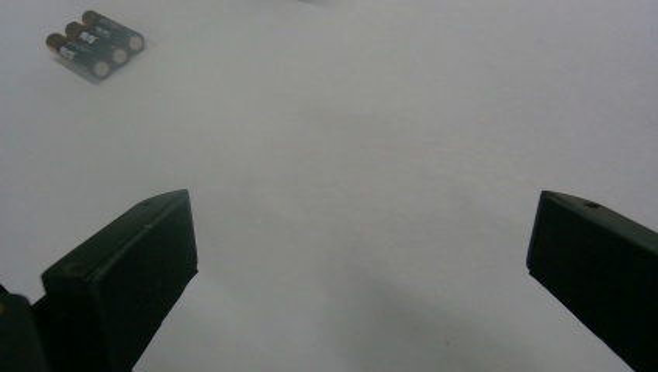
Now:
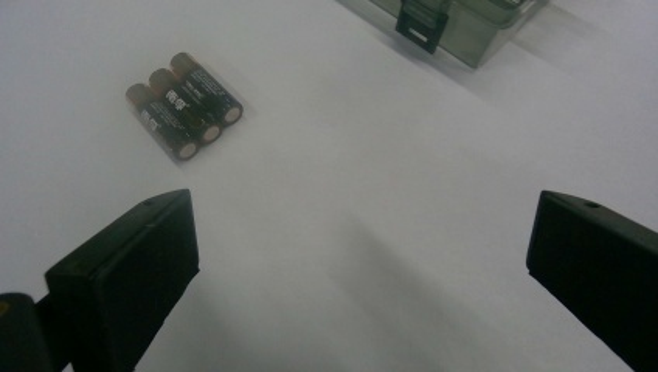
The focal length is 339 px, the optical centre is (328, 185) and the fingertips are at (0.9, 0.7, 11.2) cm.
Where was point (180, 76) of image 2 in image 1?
[90, 24]
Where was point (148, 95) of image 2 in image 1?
[65, 39]
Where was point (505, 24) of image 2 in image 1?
out of view
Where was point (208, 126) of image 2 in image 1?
[115, 48]
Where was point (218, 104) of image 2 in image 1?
[121, 35]
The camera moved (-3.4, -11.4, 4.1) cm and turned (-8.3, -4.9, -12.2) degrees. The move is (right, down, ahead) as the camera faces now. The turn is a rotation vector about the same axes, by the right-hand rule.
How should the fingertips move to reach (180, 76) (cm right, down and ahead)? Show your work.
Match in image 1: (90, 24)
Lens distortion: small
Without the rotation = (90, 24) rotated by (8.3, 4.9, 12.2) degrees = (156, -78)
Disparity in y = -78 − 76 = -154 px
Pixels from centre = -78 − 185 = -263 px
Depth = (focal length × move down − pixels from centre × move ahead) ÷ disparity = (339 × (-11.4) − (-263) × 4.1) ÷ (-154) = (-3864.6 − (-1078.3)) ÷ (-154) = -2786.3 ÷ (-154) = 18.1 cm
Right of the camera = (x − centre x) × depth ÷ focal length = (180 − 328) × 18.1 ÷ 339 = -7.9 cm
Down from the camera = (y − centre y) × depth ÷ focal length = (76 − 185) × 18.1 ÷ 339 = -5.8 cm
From the fingertips = (right, down, depth) − fingertips = (-7.9, -5.8, 18.1) − (0.9, 0.7, 11.2) = (-8.8, -6.5, 6.9) cm
Would closing now pinch that exact spot? no
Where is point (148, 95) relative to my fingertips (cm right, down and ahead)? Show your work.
Match in image 1: (65, 39)
Lens distortion: small
Without the rotation = (65, 39) rotated by (8.3, 4.9, 12.2) degrees = (130, -65)
Disparity in y = -65 − 95 = -160 px
Pixels from centre = -65 − 185 = -250 px
Depth = (focal length × move down − pixels from centre × move ahead) ÷ disparity = (339 × (-11.4) − (-250) × 4.1) ÷ (-160) = (-3864.6 − (-1025)) ÷ (-160) = -2839.6 ÷ (-160) = 17.7 cm
Right of the camera ≈ -9.5 cm
Down from the camera ≈ -4.8 cm
From the fingertips = (right, down, depth) − fingertips = (-9.5, -4.8, 17.7) − (0.9, 0.7, 11.2) = (-10.4, -5.5, 6.5) cm
Would closing now pinch that exact spot? no
